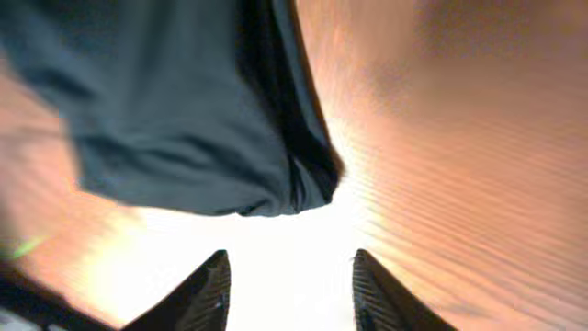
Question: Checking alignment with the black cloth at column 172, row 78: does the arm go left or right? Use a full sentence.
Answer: Measured against the claw, the black cloth at column 172, row 78 lies left.

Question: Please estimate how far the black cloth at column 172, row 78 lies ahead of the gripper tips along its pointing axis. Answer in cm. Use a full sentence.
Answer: Measured along the approach axis, the fingertips are short of the black cloth at column 172, row 78 by 13.8cm.

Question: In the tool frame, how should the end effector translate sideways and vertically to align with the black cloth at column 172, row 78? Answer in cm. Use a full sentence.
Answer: To center the black cloth at column 172, row 78 on the tool axis, the gripper moves 8.3cm to the left and 4.0cm up.

